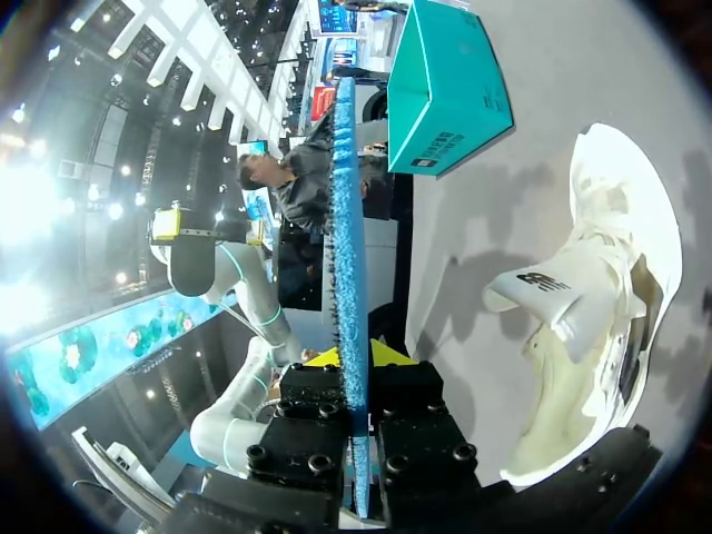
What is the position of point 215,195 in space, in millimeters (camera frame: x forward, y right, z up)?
(5305, -3894, 1636)

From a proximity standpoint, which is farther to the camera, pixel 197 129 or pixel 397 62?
pixel 197 129

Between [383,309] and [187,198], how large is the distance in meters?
5.109

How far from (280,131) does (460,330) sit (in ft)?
24.100

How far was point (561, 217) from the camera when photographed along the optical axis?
0.197 m

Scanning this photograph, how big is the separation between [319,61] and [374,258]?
7003mm

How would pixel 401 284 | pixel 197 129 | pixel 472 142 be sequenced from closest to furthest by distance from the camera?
pixel 472 142 → pixel 401 284 → pixel 197 129

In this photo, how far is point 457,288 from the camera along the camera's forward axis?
490mm

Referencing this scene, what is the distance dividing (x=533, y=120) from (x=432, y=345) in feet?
1.954

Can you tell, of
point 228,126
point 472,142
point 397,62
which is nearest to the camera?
point 472,142

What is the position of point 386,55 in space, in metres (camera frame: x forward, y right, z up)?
(4.525, 0.674, 5.316)

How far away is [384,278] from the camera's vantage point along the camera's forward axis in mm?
2615

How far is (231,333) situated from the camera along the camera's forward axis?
18.954ft

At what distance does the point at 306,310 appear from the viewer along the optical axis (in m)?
2.625

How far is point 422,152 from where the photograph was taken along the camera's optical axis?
443 mm

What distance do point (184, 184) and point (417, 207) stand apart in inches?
224.37

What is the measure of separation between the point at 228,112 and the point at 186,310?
5.575 metres

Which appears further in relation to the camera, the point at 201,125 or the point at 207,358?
the point at 207,358

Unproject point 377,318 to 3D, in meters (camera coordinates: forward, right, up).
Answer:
(2.548, 0.184, -0.688)

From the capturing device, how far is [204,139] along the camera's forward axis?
454.9cm

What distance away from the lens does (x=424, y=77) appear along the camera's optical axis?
0.508 m

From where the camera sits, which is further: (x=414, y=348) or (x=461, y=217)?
(x=414, y=348)

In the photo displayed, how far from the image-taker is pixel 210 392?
4.745 meters
